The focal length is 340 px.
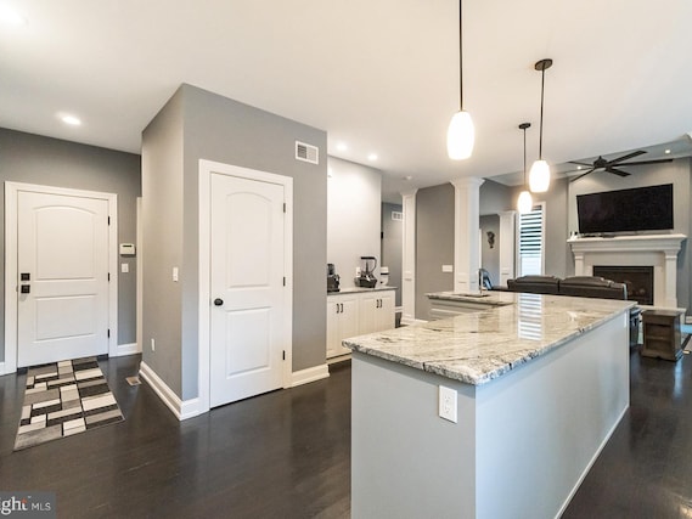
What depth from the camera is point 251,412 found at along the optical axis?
9.76 feet

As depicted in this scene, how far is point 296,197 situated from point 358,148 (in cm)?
134

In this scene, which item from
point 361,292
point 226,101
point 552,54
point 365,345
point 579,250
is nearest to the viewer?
point 365,345

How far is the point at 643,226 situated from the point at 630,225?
0.69 ft

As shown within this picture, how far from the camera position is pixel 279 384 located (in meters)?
3.46

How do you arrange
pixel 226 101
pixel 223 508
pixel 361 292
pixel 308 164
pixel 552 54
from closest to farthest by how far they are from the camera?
pixel 223 508 → pixel 552 54 → pixel 226 101 → pixel 308 164 → pixel 361 292

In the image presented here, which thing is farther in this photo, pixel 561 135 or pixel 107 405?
pixel 561 135

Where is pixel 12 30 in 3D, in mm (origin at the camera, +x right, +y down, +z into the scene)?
(-2115, -1457, 2256)

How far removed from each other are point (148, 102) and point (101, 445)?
2.88 meters

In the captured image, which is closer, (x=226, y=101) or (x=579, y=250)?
(x=226, y=101)

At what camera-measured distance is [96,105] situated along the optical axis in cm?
330

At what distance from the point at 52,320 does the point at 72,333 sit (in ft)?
0.87

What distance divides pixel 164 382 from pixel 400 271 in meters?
6.21

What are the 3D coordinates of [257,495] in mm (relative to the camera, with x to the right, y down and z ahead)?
(-501, 1345, 1955)

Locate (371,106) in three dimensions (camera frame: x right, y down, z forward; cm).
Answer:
(25, -147, 323)

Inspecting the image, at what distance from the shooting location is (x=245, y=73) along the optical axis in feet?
8.86

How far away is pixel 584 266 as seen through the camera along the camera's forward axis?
23.7 feet

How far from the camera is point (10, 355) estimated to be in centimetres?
399

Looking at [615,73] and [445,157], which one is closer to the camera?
[615,73]

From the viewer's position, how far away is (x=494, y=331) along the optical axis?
1.73 m

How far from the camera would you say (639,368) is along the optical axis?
3.91 metres

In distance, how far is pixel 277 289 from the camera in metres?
3.44

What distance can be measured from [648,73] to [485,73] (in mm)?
1257
